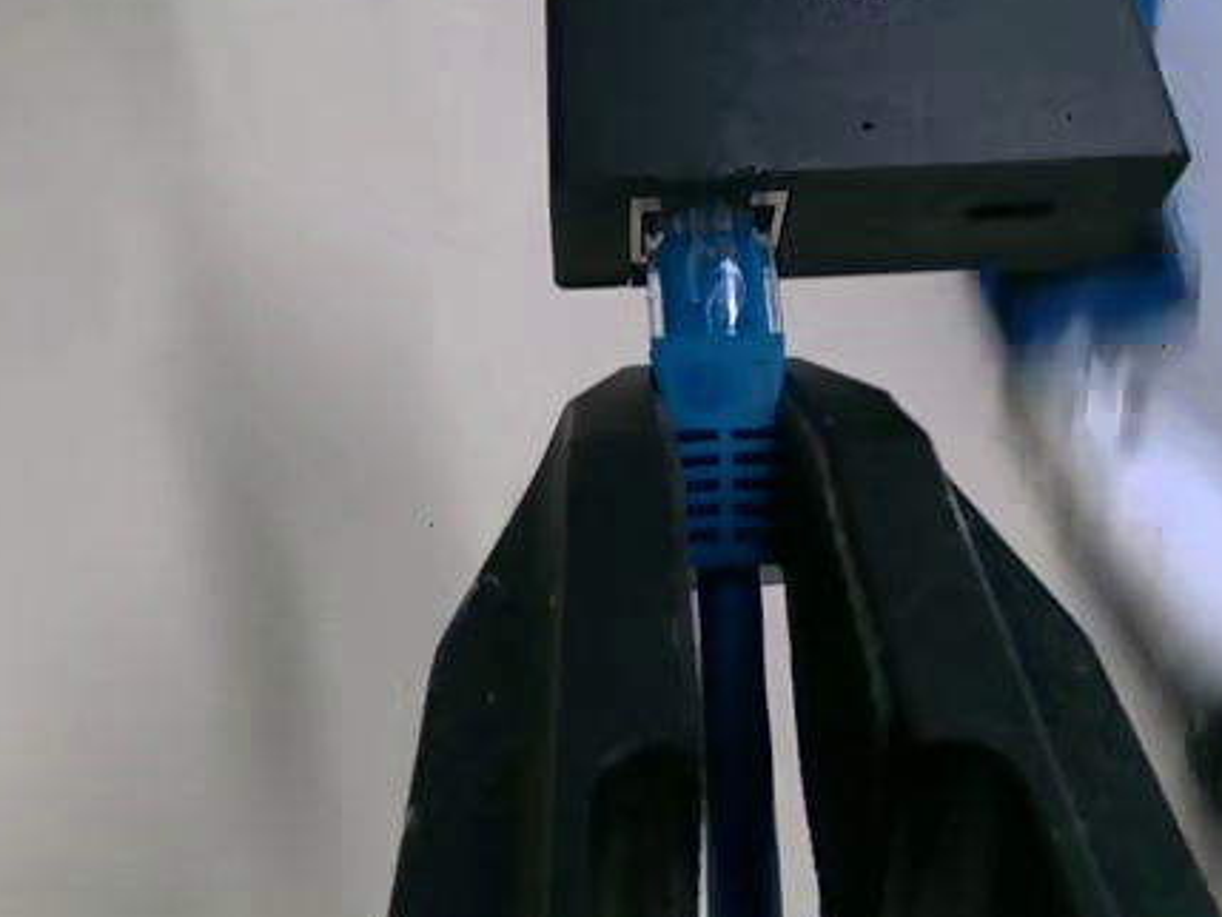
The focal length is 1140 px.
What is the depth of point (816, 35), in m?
0.099
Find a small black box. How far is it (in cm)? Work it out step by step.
Location: (873, 29)
Edge pixels: (550, 62), (1145, 36)
Span in pixels = √((1145 - 550)² + (62 - 36)²) = 596 px
Real span ≈ 5.4 cm
Distance = focal length · real span / span in pixels = 1140 · 5.4 / 596 = 10.3 cm
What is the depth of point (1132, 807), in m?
0.059
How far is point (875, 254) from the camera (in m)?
0.108
